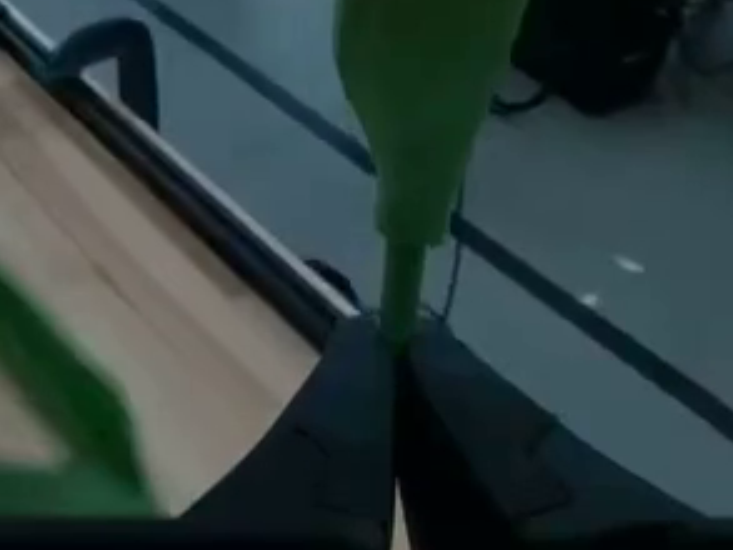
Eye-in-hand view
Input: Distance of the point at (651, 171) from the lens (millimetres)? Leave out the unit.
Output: 2111
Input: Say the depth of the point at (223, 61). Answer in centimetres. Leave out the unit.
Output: 224.7
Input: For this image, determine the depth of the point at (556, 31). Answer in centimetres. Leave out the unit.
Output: 223.1
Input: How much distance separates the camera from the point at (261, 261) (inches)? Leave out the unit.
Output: 19.3
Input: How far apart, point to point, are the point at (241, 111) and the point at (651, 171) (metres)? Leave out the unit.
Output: 1.068
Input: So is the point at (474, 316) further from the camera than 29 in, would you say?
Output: Yep
